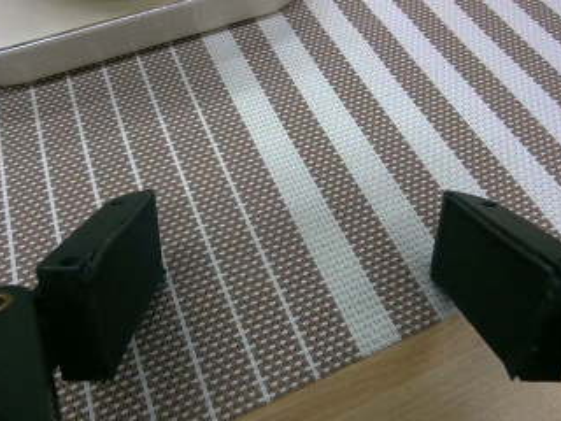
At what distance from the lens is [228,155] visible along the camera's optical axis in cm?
11.9

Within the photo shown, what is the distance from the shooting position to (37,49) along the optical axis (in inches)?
4.71

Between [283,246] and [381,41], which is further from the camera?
[381,41]

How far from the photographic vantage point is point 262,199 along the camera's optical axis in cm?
11.3

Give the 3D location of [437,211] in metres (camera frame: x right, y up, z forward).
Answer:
(0.046, 0.000, 0.113)

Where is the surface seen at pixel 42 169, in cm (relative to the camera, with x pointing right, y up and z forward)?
(-7.4, 1.3, 11.5)

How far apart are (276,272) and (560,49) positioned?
0.139m

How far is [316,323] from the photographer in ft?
0.317

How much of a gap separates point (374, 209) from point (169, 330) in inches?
2.58

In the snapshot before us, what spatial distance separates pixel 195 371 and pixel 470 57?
142mm

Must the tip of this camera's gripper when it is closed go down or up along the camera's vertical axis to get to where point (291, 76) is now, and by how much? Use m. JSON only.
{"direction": "up", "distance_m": 0.050}

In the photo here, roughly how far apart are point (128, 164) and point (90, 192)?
0.046 feet

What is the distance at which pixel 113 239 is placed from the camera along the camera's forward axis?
6.9 centimetres

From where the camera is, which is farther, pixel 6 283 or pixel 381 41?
pixel 381 41

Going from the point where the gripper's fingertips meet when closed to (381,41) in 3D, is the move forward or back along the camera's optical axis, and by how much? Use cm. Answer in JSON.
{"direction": "forward", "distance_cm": 3.4}

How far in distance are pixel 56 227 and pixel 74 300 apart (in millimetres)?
56

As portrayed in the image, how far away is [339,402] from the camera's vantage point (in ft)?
0.291

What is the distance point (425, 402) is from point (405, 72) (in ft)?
0.350

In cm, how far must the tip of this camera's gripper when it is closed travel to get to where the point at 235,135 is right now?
3.5

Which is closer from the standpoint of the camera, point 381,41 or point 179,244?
point 179,244

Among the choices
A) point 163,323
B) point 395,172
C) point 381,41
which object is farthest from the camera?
point 381,41

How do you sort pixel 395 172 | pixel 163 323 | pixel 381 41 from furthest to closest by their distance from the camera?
1. pixel 381 41
2. pixel 395 172
3. pixel 163 323

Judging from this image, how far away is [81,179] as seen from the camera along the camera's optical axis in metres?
0.114

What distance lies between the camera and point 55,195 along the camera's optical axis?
0.365 feet

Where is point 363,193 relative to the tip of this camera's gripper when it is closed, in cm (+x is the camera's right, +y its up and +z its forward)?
(1.8, 0.7, 0.3)

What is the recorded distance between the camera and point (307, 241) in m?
0.107

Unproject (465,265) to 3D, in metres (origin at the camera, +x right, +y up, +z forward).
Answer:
(0.039, -0.012, 0.081)
